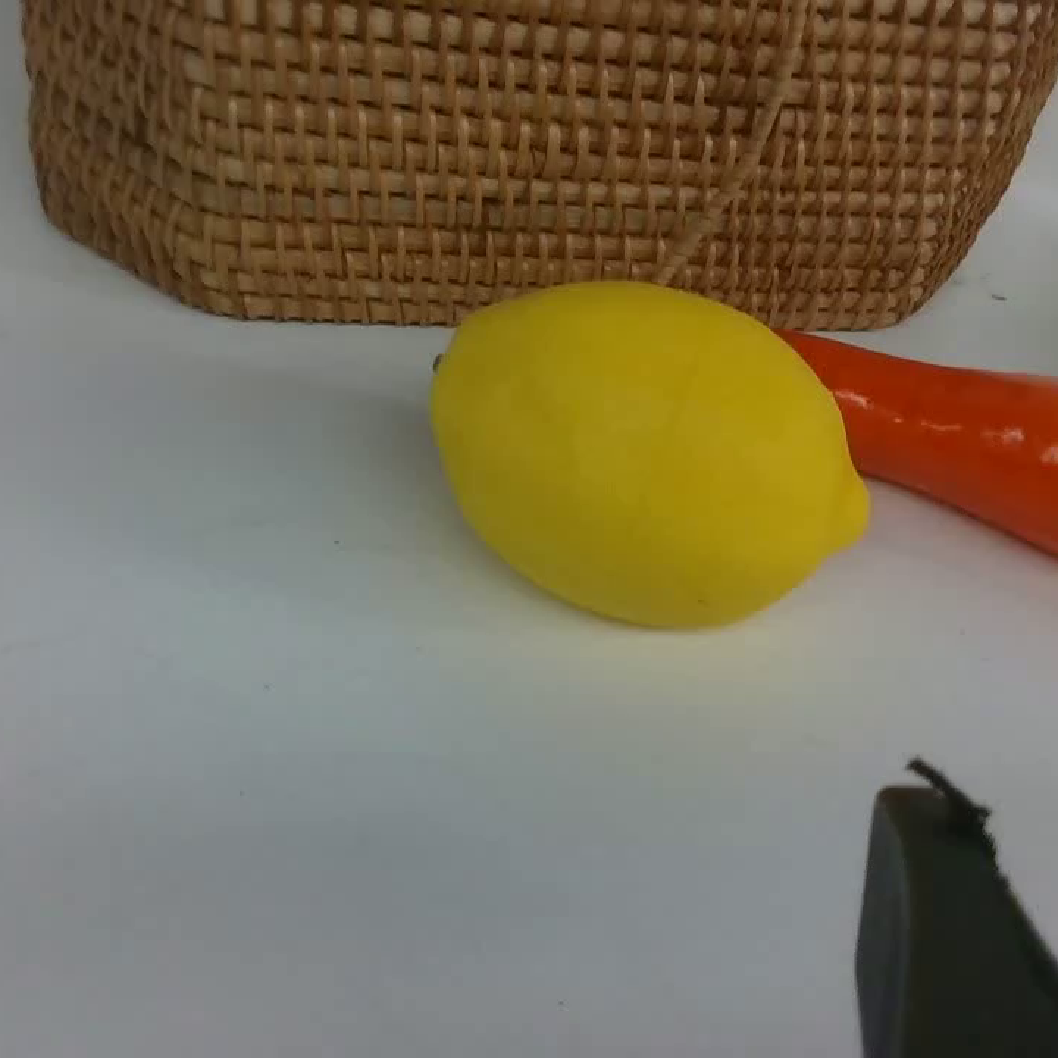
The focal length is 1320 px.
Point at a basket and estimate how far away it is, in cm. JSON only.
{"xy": [500, 146], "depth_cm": 29.3}
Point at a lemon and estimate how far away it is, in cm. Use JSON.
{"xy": [645, 448], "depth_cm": 23.9}
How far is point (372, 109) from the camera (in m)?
0.286
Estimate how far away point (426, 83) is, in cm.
28.2
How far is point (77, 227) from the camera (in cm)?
32.7
